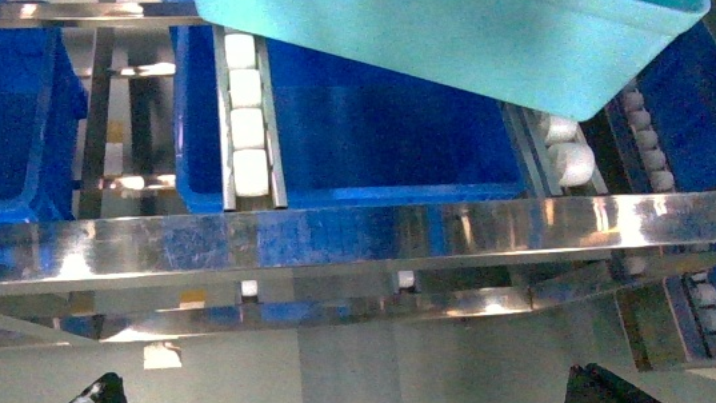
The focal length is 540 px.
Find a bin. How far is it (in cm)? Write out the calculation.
Position in the image: (440, 4)
Endpoints: (234, 28), (688, 28)
Apparent size = 688 - 234 = 454 px
Real size ≈ 29.2 cm
Depth = focal length × real size / apparent size = 540 × 29.2 / 454 = 34.7 cm
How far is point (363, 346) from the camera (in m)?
1.020
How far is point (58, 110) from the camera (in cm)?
68.1
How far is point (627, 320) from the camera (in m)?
0.838
